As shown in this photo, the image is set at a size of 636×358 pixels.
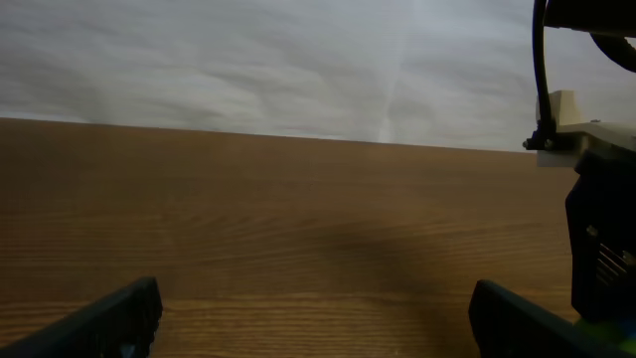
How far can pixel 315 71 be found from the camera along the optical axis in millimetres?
581

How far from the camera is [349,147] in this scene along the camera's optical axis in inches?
24.67

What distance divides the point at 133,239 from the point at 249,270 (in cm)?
13.4

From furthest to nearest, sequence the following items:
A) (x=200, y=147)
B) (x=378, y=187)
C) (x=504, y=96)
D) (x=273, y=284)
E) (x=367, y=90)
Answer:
(x=504, y=96) → (x=367, y=90) → (x=200, y=147) → (x=378, y=187) → (x=273, y=284)

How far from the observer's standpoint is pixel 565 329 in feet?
0.218

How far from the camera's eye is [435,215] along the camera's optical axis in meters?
0.465

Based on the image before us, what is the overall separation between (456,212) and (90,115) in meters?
0.638

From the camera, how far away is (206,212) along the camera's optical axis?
0.403 m

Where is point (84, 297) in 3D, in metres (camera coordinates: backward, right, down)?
(-0.281, -0.200, 0.104)

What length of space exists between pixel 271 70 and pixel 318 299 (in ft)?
1.351

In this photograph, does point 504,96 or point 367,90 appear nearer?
point 367,90

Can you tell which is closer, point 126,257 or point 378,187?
point 126,257

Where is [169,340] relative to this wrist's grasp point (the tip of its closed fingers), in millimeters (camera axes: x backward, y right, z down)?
(-161, -115, 94)

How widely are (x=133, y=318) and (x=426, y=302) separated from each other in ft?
0.990

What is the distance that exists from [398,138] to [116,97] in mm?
539

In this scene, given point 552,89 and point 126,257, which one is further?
point 552,89

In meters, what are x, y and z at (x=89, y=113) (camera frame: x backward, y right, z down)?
(-0.566, -0.394, -0.117)

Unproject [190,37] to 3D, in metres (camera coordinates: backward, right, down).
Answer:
(-0.524, -0.200, -0.234)

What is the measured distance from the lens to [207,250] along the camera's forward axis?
0.348 m

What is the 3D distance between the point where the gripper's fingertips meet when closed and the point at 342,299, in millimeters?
235

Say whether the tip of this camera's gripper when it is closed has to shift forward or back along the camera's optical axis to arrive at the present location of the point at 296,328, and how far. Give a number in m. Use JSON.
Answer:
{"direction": "forward", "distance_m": 0.185}

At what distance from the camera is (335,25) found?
0.544 meters

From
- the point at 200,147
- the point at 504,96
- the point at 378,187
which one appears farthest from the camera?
the point at 504,96

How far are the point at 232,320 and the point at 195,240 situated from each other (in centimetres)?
11.4

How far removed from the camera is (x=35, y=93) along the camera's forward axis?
53.7 centimetres

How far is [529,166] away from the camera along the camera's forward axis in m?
0.667

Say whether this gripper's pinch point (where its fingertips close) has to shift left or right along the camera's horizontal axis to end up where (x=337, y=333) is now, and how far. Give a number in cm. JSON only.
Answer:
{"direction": "right", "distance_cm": 2.2}
